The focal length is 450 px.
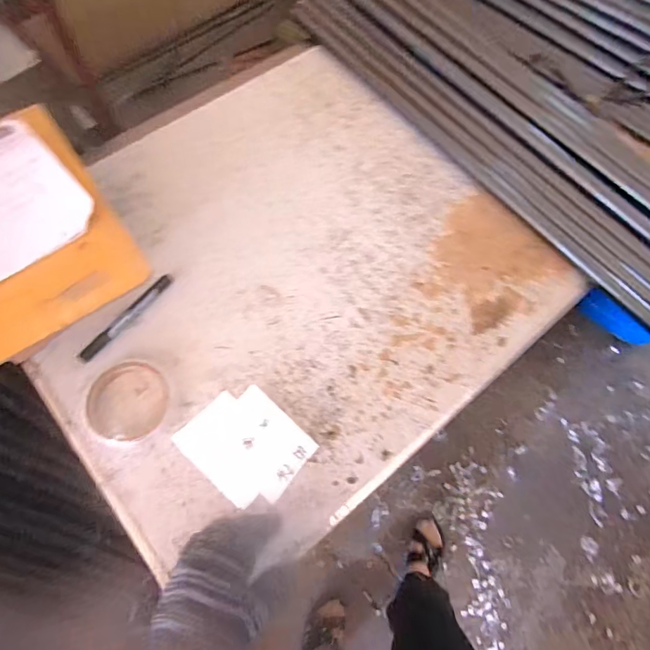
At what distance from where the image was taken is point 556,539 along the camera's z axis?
121.0 cm

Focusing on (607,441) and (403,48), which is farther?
(607,441)

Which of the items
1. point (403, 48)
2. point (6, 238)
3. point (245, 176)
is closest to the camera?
point (6, 238)

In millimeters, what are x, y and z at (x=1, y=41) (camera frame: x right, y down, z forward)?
(-521, -456, 725)

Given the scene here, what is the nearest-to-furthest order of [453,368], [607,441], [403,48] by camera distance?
[453,368] → [403,48] → [607,441]

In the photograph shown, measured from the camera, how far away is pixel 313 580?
3.768ft

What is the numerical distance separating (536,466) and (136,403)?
1166 mm

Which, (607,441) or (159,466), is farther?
(607,441)

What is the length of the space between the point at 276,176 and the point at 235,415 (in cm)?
35.0

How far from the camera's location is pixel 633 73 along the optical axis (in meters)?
0.713

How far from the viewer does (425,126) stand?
27.61 inches

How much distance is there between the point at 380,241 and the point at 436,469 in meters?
0.876

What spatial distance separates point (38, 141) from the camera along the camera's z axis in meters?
0.503

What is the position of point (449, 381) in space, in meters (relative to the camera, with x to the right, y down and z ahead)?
(0.149, 0.068, 0.540)

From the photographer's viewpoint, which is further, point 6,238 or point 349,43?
point 349,43

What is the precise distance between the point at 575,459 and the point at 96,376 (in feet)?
4.226

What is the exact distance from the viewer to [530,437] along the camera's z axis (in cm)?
130.7

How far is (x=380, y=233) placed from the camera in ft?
2.016

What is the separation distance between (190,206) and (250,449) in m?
0.340

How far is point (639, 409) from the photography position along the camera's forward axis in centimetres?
134.7

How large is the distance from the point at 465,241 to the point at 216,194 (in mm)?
352

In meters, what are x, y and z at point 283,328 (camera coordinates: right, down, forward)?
(-0.052, 0.005, 0.555)

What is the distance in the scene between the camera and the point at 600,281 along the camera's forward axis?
58.4 centimetres
